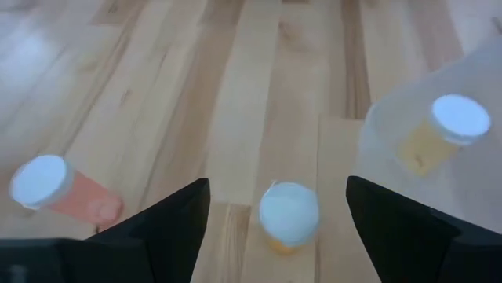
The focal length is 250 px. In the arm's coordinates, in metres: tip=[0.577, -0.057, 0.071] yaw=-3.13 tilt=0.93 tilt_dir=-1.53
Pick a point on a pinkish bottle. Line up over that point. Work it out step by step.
Pinkish bottle: at (58, 189)
Where the gripper would land: (276, 192)
Offset right in the image ≈ -0.106 m
Offset up in the image ≈ 0.005 m
Image right, in the arm's axes = (cos(yaw), sin(yaw)) = (cos(-3.13), sin(-3.13)) = (-1.000, -0.012)
Image up, in the arm's axes = (-sin(yaw), cos(yaw)) = (0.012, -1.000)
Move = offset right * image right + offset up * image up = -0.106 * (-1.000, -0.012) + 0.005 * (0.012, -1.000) = (0.106, -0.004) m
Target = tip + move = (0.577, -0.057) + (0.106, -0.004) = (0.683, -0.061) m
Length of the move = sqrt(0.106^2 + (-0.004)^2) = 0.106 m
Lined up before moving (within 0.02 m)? 0.106 >= 0.02, so no
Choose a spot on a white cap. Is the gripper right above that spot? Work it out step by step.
White cap: at (289, 214)
Where the gripper would land: (276, 192)
Offset right in the image ≈ 0.006 m
Offset up in the image ≈ -0.010 m
Image right, in the arm's axes = (cos(yaw), sin(yaw)) = (cos(-3.13), sin(-3.13)) = (-1.000, -0.012)
Image up, in the arm's axes = (-sin(yaw), cos(yaw)) = (0.012, -1.000)
Move = offset right * image right + offset up * image up = 0.006 * (-1.000, -0.012) + (-0.010) * (0.012, -1.000) = (-0.006, 0.010) m
Target = tip + move = (0.577, -0.057) + (-0.006, 0.010) = (0.571, -0.047) m
Length of the move = sqrt((-0.006)^2 + 0.010^2) = 0.012 m
Lined up (within 0.02 m)? 0.012 < 0.02, so yes
